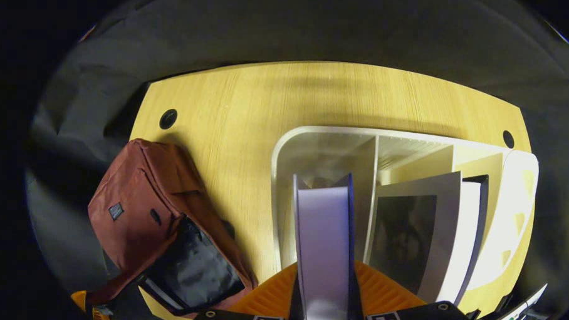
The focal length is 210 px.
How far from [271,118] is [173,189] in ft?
0.72

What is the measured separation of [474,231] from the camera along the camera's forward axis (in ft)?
0.26

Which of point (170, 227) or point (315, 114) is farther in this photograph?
point (315, 114)

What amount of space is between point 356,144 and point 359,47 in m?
0.24

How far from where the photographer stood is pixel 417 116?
32.9 cm

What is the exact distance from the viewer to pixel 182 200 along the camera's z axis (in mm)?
268

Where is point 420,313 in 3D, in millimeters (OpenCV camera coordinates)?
(55, 75, 46)

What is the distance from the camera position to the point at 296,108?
14.38 inches

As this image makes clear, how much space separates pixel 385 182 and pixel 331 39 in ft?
0.95

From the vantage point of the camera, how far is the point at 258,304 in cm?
8.0

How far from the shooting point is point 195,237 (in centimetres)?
29.5

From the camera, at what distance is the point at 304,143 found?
186 millimetres

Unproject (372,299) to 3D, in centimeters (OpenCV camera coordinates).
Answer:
(4.3, 8.2, 7.3)

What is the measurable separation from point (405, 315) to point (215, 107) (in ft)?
1.45

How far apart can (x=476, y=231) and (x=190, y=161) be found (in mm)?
428

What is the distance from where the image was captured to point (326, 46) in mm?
300

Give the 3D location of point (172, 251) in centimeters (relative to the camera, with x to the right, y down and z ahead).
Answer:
(-22.0, 18.0, 29.7)

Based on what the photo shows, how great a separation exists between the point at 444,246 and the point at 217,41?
0.44 metres

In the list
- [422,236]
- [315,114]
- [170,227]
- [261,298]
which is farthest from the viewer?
[315,114]

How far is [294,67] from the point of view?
1.271 ft

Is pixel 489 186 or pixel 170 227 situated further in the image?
pixel 170 227

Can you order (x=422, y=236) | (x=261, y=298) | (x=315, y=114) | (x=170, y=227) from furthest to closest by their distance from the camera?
(x=315, y=114), (x=170, y=227), (x=422, y=236), (x=261, y=298)

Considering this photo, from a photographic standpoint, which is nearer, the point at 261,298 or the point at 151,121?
the point at 261,298
